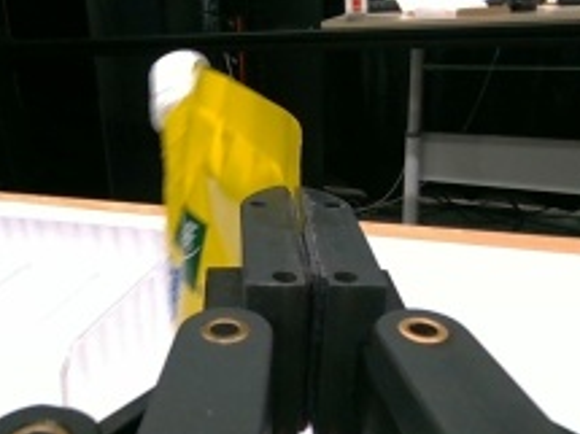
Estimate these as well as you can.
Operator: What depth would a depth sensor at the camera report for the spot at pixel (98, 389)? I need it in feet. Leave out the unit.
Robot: 0.9
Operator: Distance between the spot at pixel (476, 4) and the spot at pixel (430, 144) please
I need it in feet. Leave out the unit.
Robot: 1.6
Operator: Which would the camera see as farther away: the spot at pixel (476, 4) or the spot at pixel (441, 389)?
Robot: spot at pixel (476, 4)
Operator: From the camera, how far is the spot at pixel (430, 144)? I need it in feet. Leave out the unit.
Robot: 5.7
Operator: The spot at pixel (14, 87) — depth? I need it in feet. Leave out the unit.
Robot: 4.9
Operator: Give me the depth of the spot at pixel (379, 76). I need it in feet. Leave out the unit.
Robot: 6.4
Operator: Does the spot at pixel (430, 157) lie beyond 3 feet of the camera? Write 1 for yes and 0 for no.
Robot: 1
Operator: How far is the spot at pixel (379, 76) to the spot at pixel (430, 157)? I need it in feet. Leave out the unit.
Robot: 1.2
